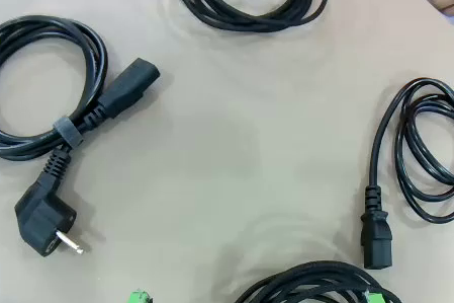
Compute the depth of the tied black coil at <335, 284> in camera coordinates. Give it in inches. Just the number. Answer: 9.8
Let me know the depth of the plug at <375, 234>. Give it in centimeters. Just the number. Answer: 25.5
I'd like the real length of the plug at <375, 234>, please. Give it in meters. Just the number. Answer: 0.063
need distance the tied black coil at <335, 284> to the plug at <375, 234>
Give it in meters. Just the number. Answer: 0.047
